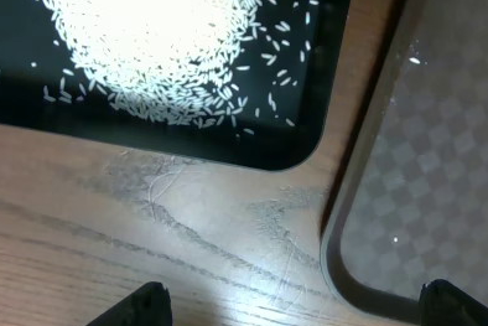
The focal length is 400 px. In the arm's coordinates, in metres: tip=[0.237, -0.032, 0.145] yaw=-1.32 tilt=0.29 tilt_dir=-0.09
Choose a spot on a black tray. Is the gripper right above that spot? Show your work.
Black tray: at (1, 36)
Spot straight below the gripper: (268, 178)
Error right in the image ≈ -0.145 m
Error up in the image ≈ 0.075 m
Image right, in the arm's axes = (cos(yaw), sin(yaw)) = (cos(-1.32), sin(-1.32)) = (0.248, -0.969)
Image up, in the arm's axes = (-sin(yaw), cos(yaw)) = (0.969, 0.248)
Move = error right × image right + error up × image up = -0.145 × (0.248, -0.969) + 0.075 × (0.969, 0.248) = (0.037, 0.159) m
New position = tip + move = (0.237, -0.032) + (0.037, 0.159) = (0.274, 0.127) m
Length of the move = √(0.037² + 0.159²) = 0.163 m
Lined up (within 0.02 m)? 0.163 ≥ 0.02, so no
